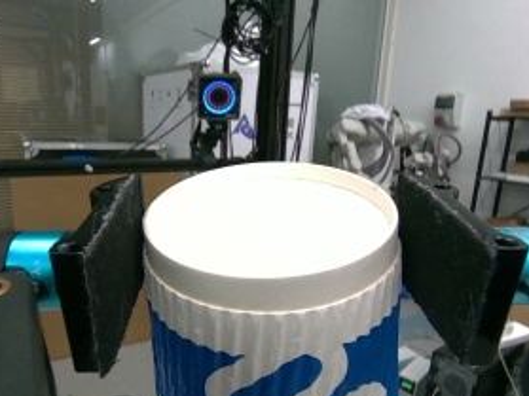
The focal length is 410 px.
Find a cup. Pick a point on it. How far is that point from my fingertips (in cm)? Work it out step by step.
Where the fingertips would meet: at (269, 250), depth ≈ 11.2 cm
Cup: at (272, 304), depth ≈ 7.7 cm
Ahead = object depth - fingertip depth = 7.7 - 11.2 = -3.5 cm
Right of the fingertips ≈ -0.2 cm
Down from the fingertips ≈ 0.8 cm
Total distance = √(ahead² + right² + down²) = √((-3.5)² + (-0.2)² + 0.8²) = 3.6 cm
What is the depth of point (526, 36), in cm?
282.4
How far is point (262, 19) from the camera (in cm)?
133.2
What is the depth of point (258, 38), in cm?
134.3
